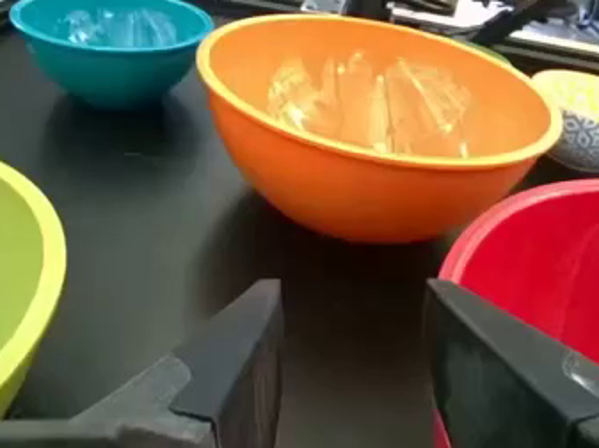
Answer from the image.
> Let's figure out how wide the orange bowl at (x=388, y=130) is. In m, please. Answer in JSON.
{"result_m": 0.179}
